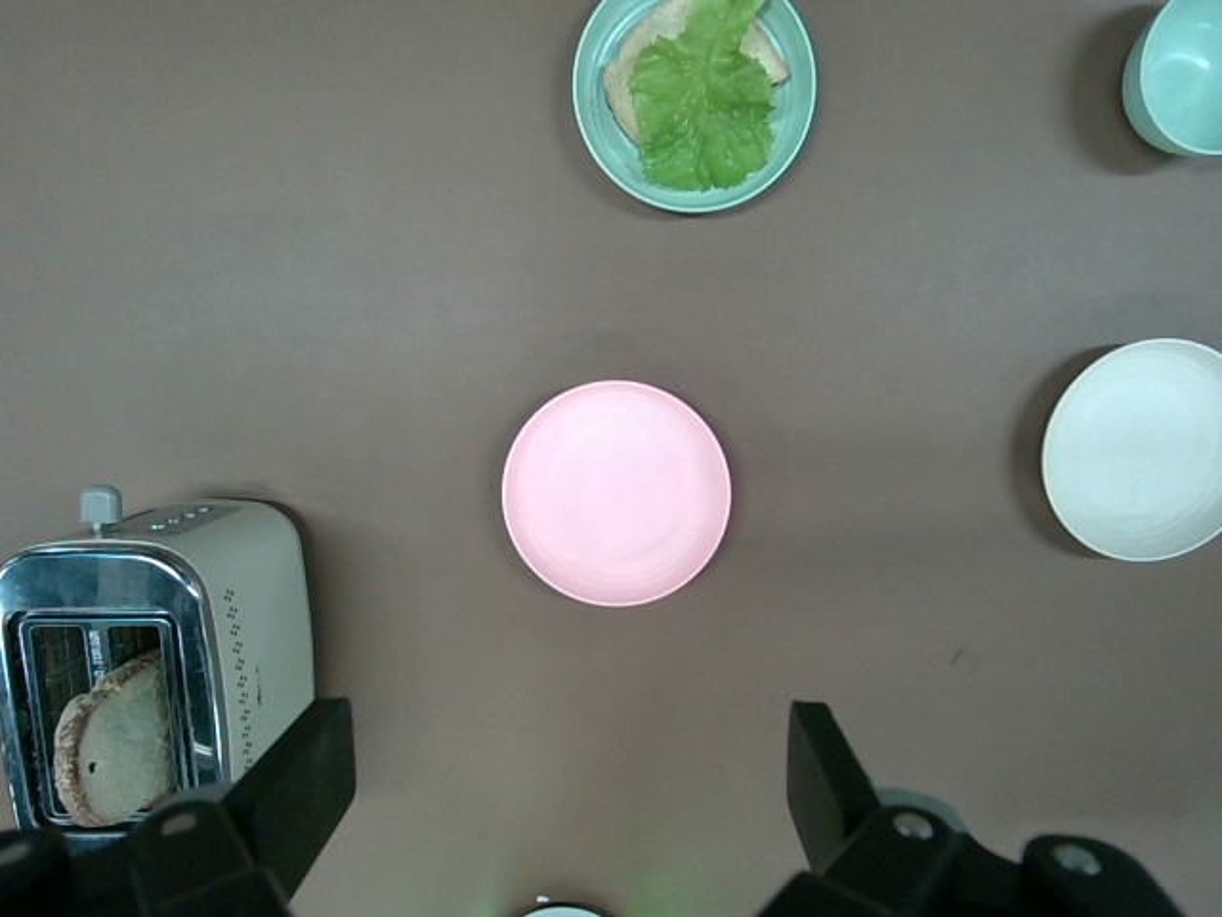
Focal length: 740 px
Find the true width of the pink plate seen at <615, 490>. (Unit: mm) Number only.

200

Depth of the pink plate seen at <615, 490> from the viewer (mm)? Number only.

664

